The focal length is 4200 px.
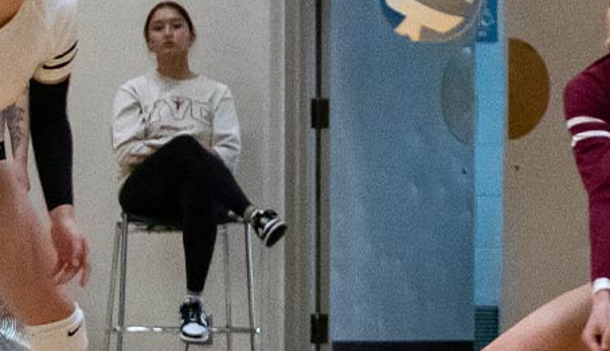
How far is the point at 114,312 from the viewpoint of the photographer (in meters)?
23.9

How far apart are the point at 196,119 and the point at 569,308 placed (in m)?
13.3

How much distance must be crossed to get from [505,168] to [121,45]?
7.46 feet

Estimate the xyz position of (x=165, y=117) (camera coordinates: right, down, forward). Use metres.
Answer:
(-0.74, -0.31, 22.44)

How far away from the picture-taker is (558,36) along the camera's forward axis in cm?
2311

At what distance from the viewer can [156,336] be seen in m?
23.7

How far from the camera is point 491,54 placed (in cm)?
2751

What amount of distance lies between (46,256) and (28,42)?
591mm

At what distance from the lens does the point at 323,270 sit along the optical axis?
23.8 meters

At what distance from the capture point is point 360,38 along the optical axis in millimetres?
23877

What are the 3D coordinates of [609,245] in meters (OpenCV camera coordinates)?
(0.67, 0.15, 9.16)

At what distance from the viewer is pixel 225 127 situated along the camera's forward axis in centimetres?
2246

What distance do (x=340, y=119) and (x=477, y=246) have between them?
524 cm

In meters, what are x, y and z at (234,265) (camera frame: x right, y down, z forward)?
(-0.40, 0.51, 23.62)

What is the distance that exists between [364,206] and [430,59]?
1.05 metres

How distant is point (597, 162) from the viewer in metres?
9.24

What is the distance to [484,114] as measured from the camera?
29421 millimetres

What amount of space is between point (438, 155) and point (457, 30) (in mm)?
6778
